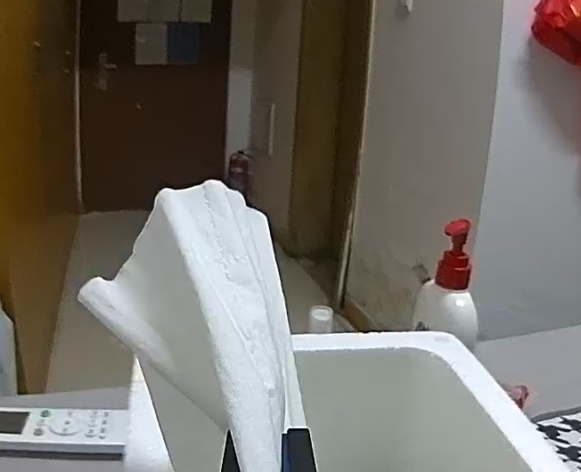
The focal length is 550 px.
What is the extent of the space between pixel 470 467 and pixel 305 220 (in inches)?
110.95

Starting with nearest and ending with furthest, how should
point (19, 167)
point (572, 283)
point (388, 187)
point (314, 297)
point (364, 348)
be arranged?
point (364, 348)
point (19, 167)
point (572, 283)
point (388, 187)
point (314, 297)

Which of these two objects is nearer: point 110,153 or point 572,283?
point 572,283

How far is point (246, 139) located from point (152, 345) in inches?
153.76

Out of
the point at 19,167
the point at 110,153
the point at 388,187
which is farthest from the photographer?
the point at 110,153

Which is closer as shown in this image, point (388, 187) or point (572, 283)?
point (572, 283)

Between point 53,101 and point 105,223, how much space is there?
4.492ft

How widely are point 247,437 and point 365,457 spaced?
23.4 cm

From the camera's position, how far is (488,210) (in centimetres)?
150.5

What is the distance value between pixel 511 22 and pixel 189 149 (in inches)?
111.63

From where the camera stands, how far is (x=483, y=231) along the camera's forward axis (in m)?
1.52

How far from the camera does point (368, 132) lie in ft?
7.05

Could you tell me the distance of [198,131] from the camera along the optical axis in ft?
12.59

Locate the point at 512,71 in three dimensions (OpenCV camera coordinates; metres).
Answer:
(0.614, -0.468, 1.392)

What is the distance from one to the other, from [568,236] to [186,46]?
2882mm

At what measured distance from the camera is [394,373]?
0.29 m

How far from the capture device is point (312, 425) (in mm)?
294

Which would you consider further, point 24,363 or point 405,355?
point 24,363

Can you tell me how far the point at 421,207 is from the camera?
5.918ft

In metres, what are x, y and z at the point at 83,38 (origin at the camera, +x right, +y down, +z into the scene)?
(-1.381, -1.380, 3.393)

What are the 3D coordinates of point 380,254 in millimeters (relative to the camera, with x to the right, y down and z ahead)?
(347, 67, 2089)

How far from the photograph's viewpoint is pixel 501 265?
157.8cm

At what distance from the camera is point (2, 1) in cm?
114.0
